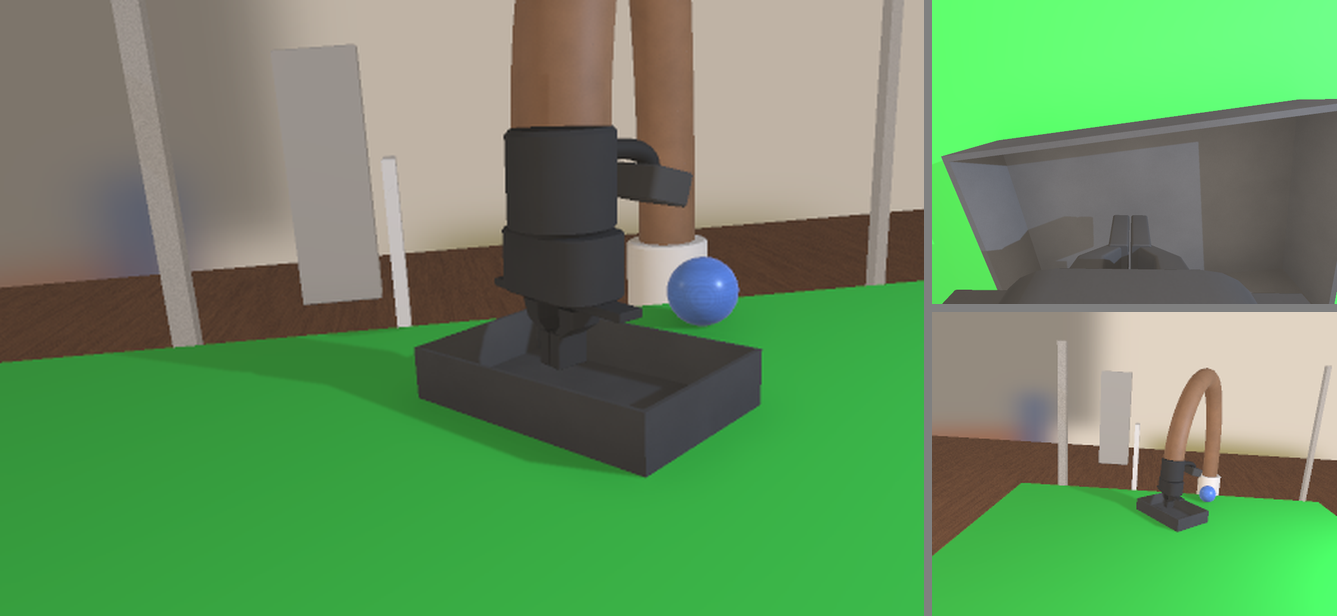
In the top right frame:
> Work out whether point (1214, 208) or point (1078, 60) is the more distant one.
point (1214, 208)
> Which of these two is further from the camera: point (1307, 84), point (1078, 234)?
point (1078, 234)
> camera to the tray at (1187, 190) distance pls
No need to be exact.
approx. 0.13 meters
> How far do you reckon point (1058, 121) is from the tray at (1187, 190)? No need to be exact.
approx. 0.09 meters
